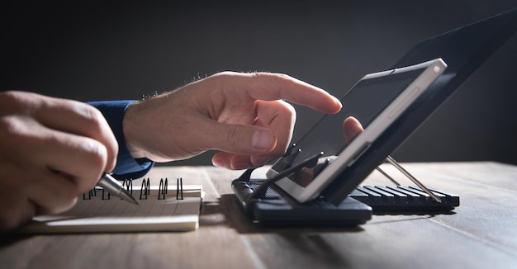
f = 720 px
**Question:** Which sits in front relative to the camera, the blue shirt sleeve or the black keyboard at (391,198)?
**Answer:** the black keyboard

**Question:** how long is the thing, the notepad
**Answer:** about 16.8cm

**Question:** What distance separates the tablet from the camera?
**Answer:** about 62.9cm

